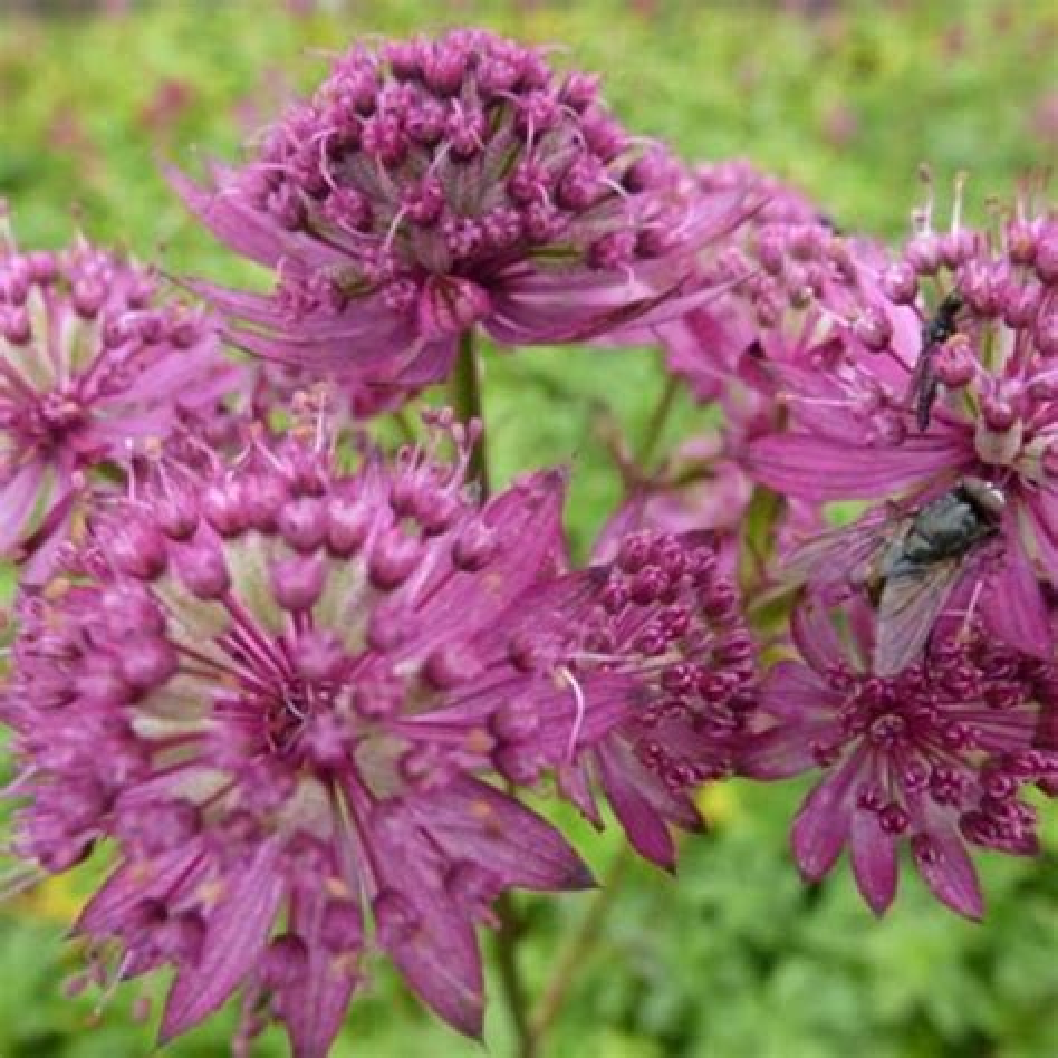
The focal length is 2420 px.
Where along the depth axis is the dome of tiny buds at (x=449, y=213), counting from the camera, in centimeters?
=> 12.3 cm
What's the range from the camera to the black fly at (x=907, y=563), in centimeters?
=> 11.3 cm
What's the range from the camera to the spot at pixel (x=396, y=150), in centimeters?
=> 12.2 cm
